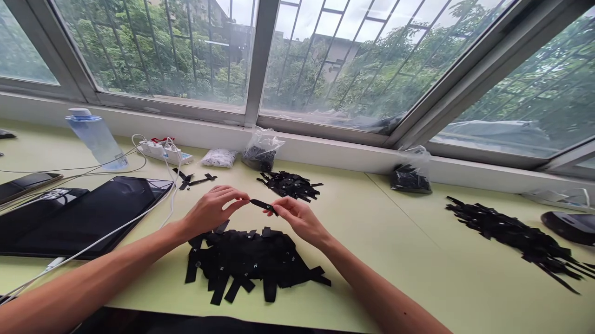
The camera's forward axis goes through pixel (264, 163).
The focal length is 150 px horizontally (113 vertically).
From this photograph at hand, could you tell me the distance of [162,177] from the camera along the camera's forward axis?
451mm

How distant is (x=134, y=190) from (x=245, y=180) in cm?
42.7

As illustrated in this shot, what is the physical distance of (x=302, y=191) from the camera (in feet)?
1.561

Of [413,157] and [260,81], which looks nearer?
[260,81]

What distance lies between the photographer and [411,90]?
1391mm

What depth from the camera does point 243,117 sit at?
625 mm

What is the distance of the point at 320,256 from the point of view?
1.018 feet

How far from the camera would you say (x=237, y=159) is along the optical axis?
61.1 centimetres

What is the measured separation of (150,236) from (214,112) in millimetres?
594

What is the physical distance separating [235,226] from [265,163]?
1.086 ft

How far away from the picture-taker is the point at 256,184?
0.492 m

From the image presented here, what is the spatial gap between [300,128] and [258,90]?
0.859 ft

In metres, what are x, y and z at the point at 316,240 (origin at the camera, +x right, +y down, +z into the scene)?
(0.096, 0.188, 0.268)

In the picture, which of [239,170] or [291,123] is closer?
[239,170]

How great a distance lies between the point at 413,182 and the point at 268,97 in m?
6.234

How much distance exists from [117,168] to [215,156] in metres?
0.299

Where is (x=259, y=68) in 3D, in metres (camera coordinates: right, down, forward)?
(-0.017, -0.424, 0.489)

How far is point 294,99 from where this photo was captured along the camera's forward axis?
14.918 ft

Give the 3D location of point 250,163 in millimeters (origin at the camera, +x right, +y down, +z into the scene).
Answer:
(-53, -1, 547)

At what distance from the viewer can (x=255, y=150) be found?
1.564ft
